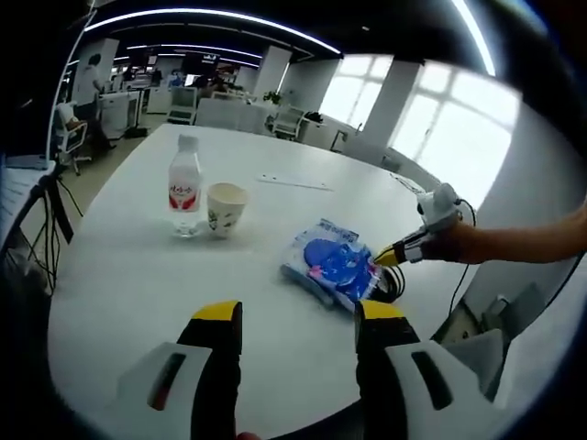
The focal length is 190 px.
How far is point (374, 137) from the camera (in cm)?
287.5
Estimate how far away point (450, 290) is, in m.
0.435
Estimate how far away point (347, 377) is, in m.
0.191
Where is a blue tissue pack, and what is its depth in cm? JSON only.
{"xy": [326, 260], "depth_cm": 34.7}
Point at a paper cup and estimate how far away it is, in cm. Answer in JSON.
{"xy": [221, 194], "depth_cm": 31.2}
